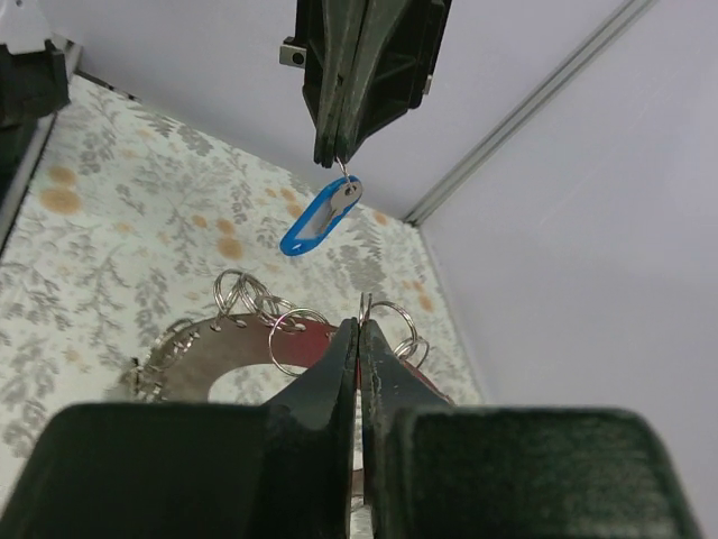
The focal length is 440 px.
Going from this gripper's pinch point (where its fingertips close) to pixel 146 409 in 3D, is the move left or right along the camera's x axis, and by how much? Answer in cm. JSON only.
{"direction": "left", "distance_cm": 1.6}

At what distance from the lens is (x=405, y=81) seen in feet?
0.710

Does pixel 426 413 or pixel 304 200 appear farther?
pixel 304 200

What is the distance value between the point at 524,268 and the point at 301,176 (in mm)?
457

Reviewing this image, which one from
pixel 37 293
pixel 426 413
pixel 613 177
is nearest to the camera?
pixel 426 413

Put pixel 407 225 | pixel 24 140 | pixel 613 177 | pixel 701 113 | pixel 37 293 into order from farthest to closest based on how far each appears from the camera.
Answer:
pixel 407 225 > pixel 613 177 > pixel 701 113 > pixel 24 140 > pixel 37 293

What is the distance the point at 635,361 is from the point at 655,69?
47.9 cm

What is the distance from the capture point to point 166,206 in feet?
1.914

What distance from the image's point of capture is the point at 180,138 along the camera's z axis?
684mm

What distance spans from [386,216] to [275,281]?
16.19 inches

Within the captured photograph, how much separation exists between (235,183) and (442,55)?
43.5 cm

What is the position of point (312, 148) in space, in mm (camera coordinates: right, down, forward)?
(-102, -254, 887)

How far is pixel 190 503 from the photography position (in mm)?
30

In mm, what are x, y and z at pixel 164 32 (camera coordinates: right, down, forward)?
(-306, -374, 669)

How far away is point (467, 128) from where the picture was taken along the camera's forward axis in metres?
0.918

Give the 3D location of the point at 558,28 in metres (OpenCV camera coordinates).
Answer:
(0.353, -0.444, 0.785)

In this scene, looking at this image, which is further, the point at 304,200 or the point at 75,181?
the point at 304,200

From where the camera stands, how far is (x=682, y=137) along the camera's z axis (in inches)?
25.87

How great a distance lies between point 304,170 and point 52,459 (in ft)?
2.912

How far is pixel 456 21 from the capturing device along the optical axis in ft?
2.437

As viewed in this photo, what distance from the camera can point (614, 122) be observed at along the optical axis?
749 millimetres

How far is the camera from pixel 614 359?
2.155ft

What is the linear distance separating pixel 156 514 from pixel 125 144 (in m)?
0.682

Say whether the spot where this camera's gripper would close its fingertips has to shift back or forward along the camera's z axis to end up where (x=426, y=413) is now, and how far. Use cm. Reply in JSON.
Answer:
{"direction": "back", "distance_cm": 11.5}

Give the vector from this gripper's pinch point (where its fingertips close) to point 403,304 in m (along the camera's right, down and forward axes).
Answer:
(0.074, 0.037, 0.655)

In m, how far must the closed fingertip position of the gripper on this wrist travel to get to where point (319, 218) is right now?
0.057

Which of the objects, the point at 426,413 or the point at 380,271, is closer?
the point at 426,413
